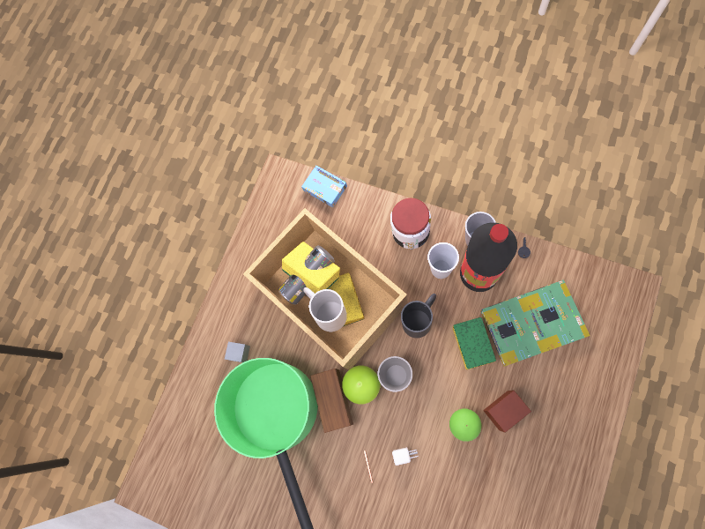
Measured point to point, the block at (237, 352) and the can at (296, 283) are 0.219 meters apart.
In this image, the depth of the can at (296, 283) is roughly 1.137 meters.
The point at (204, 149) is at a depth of 2.122 meters.
